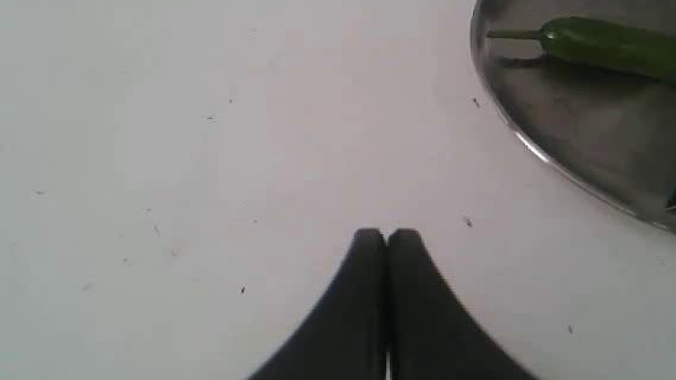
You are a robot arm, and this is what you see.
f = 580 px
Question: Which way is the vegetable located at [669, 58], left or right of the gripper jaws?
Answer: In the photo, the vegetable located at [669, 58] is found to the right of the gripper.

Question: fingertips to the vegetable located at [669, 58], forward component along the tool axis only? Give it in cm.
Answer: Moving straight along its axis, the tool tip reaches the level of the vegetable located at [669, 58] after 19.9 cm.

